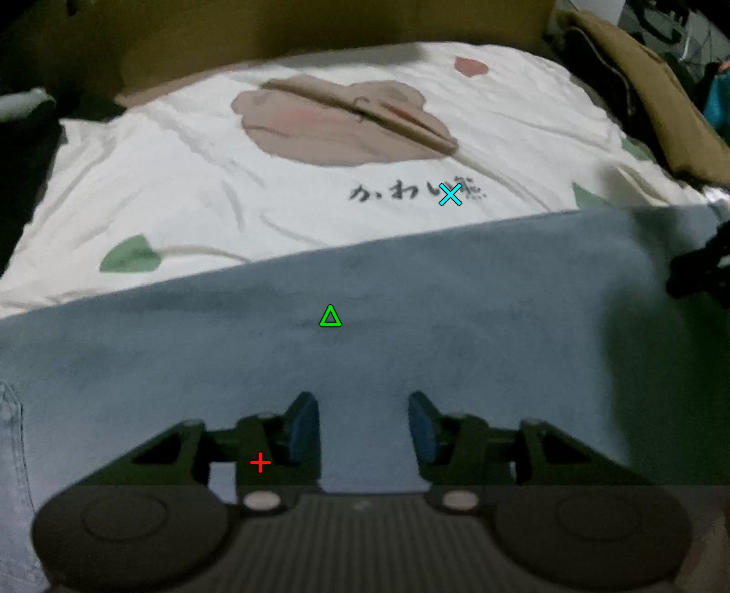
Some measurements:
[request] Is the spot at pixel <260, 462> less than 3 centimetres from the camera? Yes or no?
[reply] No
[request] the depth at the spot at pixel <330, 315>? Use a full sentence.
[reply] The spot at pixel <330, 315> is at a depth of 16.2 centimetres.
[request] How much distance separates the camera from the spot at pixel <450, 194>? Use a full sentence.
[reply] The camera is separated from the spot at pixel <450, 194> by 19.7 centimetres.
